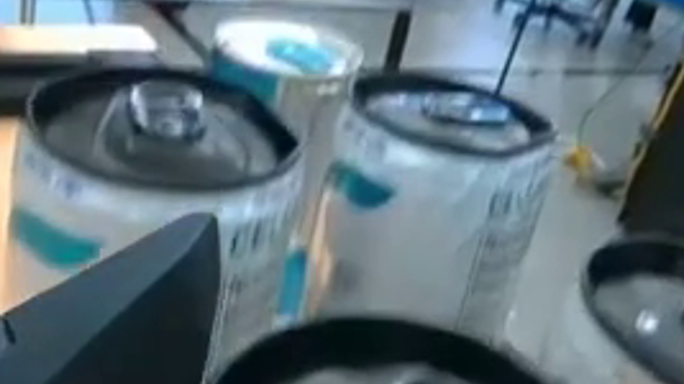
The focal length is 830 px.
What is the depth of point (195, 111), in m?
0.181
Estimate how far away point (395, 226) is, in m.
0.195
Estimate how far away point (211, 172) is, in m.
0.161
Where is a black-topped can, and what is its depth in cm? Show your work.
Position in the image: (444, 147)
Opposite edges: (325, 184), (533, 229)
Size in pixels = sqrt((533 - 325)^2 + (229 - 184)^2) = 213 px
True size: about 5.4 cm
Distance from the camera = focal length * true size / size in pixels = 830 * 5.4 / 213 = 21.0 cm
